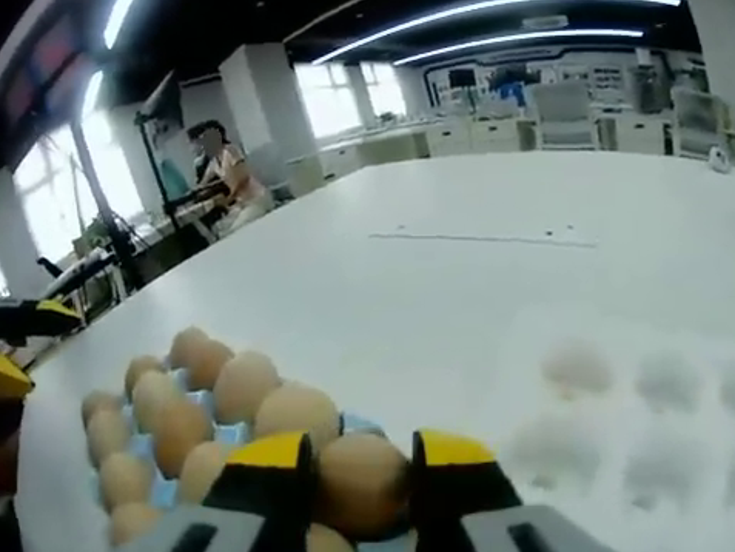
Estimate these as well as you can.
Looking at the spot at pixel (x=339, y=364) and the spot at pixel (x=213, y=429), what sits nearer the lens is the spot at pixel (x=213, y=429).
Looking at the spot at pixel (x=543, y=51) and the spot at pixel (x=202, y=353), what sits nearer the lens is the spot at pixel (x=202, y=353).
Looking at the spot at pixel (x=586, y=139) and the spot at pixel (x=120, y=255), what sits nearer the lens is the spot at pixel (x=120, y=255).
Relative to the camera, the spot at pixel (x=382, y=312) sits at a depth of 0.275 m.
